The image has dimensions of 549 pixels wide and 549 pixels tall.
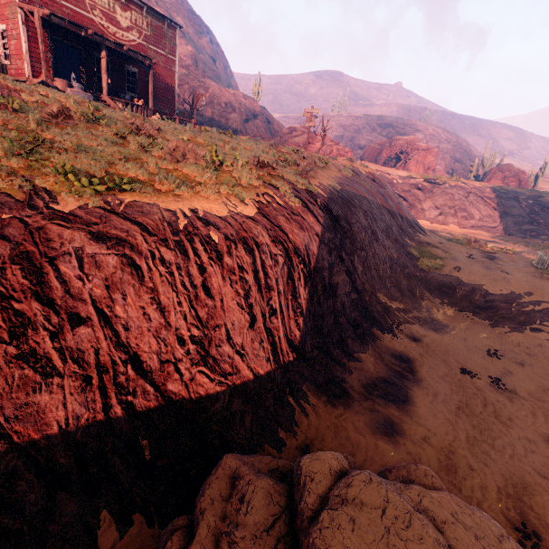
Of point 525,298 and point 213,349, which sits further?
point 525,298

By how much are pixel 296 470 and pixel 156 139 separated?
39.9 feet

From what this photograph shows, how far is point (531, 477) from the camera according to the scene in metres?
6.73

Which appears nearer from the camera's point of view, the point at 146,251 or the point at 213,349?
the point at 146,251

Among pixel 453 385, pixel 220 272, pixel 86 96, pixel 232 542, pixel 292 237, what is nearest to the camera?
pixel 232 542

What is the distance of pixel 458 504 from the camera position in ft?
14.1

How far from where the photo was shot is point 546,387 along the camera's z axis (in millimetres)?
10051

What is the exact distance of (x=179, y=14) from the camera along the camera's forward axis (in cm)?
4933

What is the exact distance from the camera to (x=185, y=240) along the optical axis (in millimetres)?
6343

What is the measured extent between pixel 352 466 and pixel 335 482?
89 cm

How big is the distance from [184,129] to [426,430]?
621 inches

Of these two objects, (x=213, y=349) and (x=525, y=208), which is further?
(x=525, y=208)

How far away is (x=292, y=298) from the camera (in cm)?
848

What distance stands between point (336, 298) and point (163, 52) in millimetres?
22219

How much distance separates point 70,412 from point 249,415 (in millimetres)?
3300

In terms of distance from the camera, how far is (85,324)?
495 cm

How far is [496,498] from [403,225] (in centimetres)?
1653

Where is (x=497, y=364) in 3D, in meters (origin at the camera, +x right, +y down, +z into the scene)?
(8.40, 3.36, 11.04)

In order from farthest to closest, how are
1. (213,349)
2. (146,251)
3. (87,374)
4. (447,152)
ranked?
(447,152) > (213,349) > (146,251) > (87,374)

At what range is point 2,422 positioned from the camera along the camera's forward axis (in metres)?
4.14

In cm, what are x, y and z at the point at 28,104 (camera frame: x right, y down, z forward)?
(-831, -574, 961)

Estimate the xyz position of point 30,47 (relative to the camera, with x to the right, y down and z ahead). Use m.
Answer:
(-12.39, -11.52, 14.43)

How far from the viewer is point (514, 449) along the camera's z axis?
291 inches
